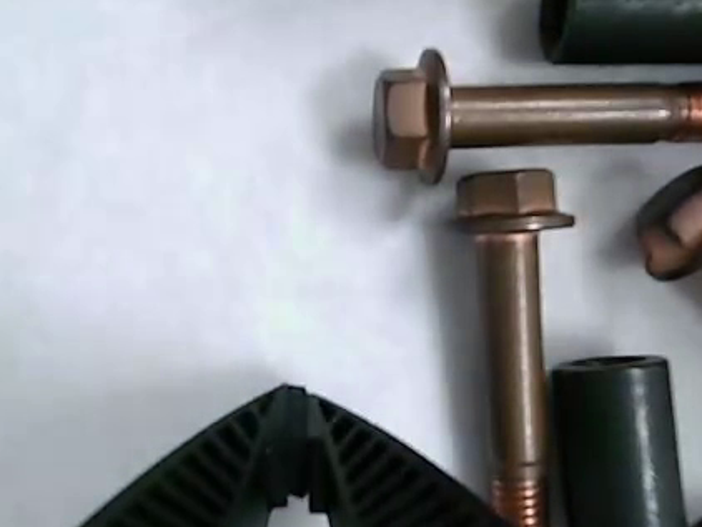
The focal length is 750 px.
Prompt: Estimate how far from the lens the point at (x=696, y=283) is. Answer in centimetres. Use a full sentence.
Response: From the viewpoint of this photo, the point at (x=696, y=283) is 12.8 cm away.

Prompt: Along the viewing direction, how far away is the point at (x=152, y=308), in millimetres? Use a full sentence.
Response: The z-distance from the camera to the point at (x=152, y=308) is 124 mm.

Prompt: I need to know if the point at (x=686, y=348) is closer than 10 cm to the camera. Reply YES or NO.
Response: NO

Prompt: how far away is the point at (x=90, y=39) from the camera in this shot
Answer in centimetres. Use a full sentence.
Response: The z-distance from the camera to the point at (x=90, y=39) is 12.6 cm.

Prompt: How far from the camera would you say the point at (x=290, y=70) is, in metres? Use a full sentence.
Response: In this image, the depth of the point at (x=290, y=70) is roughly 0.127 m.

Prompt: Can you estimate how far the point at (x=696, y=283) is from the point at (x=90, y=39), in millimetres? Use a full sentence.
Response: The segment joining the point at (x=90, y=39) and the point at (x=696, y=283) has a length of 109 mm.

